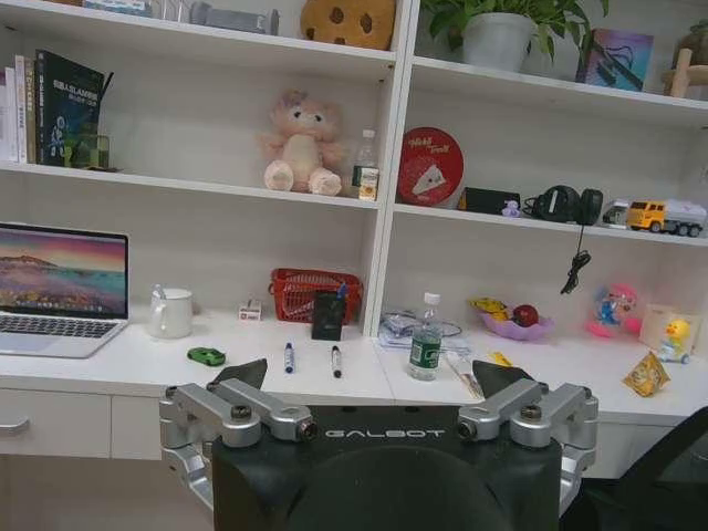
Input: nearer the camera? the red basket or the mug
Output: The mug, by the look of it.
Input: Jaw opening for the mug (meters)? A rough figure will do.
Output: My estimate is 0.09 m.
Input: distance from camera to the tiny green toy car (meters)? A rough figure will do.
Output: 0.84 m or so.
